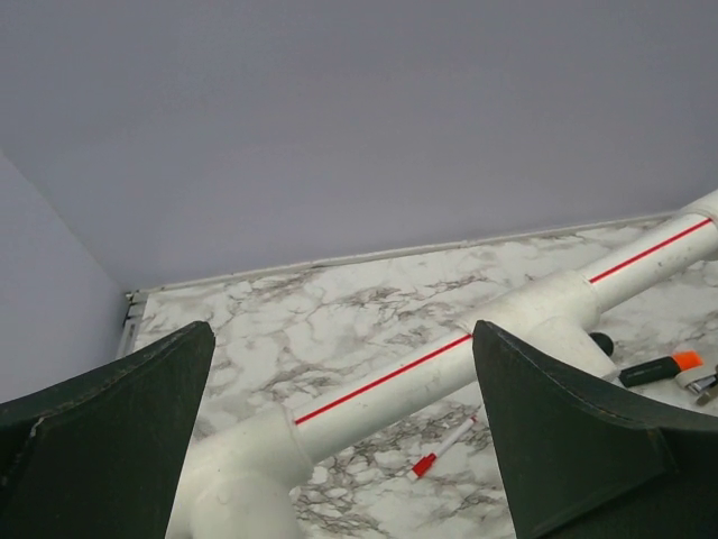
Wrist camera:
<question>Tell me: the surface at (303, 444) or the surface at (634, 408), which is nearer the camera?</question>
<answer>surface at (634, 408)</answer>
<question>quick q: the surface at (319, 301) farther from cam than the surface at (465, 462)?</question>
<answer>yes</answer>
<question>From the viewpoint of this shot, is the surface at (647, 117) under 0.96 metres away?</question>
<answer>yes</answer>
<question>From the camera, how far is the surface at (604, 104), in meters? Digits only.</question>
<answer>0.594</answer>
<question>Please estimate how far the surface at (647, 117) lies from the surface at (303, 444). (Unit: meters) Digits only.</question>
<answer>0.684</answer>
